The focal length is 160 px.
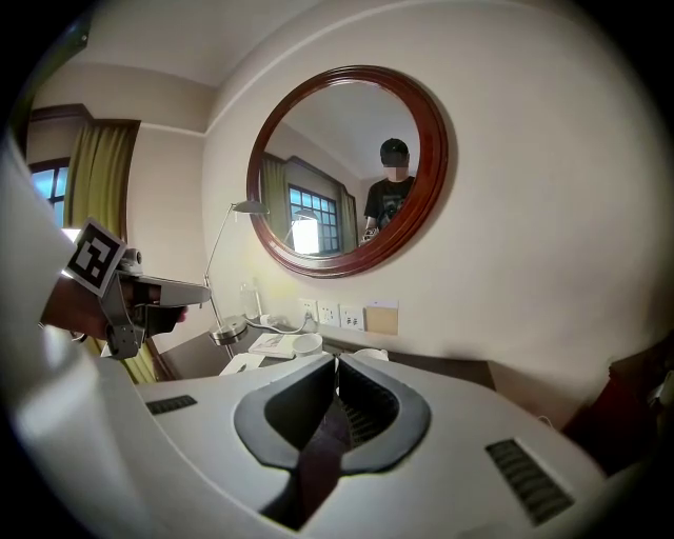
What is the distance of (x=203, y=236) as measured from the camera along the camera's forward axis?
1027mm

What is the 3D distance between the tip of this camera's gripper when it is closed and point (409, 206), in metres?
0.381

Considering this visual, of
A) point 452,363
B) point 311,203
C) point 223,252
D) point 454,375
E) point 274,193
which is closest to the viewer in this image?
point 454,375

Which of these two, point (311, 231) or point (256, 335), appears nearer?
point (311, 231)

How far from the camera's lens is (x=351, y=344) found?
536mm

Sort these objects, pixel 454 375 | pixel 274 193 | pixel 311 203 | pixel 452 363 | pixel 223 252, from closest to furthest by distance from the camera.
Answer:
pixel 454 375 → pixel 452 363 → pixel 311 203 → pixel 274 193 → pixel 223 252

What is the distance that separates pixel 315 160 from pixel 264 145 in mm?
332

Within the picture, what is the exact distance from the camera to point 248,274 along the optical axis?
79.6cm

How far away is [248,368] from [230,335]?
0.264 m

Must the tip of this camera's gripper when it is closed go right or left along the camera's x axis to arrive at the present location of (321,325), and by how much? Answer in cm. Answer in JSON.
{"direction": "left", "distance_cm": 5.9}

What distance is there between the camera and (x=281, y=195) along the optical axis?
1.871ft

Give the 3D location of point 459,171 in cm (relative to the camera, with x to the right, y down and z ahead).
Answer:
(30.0, -25.1, 29.8)

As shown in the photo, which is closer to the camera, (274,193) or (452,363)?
(452,363)

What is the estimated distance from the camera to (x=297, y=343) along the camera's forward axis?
41.8 centimetres

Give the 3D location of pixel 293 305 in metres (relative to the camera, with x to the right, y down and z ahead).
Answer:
(-0.195, 0.146, 0.662)

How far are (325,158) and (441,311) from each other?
580 millimetres

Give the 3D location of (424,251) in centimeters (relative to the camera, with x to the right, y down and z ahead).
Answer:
(22.6, -5.5, 38.4)

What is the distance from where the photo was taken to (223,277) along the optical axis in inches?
38.12

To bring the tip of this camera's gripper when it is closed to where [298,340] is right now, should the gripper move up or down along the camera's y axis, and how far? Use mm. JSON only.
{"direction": "down", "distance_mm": 142}

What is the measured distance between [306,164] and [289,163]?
95 mm

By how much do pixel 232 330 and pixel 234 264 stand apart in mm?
419

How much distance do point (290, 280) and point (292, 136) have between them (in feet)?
1.901

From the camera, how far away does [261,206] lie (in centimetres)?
45.4

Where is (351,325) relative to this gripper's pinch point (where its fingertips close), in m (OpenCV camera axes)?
(0.051, 0.133, 0.425)

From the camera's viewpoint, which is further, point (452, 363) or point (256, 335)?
point (256, 335)

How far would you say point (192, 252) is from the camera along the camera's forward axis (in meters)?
0.955

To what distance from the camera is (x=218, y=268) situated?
3.268 feet
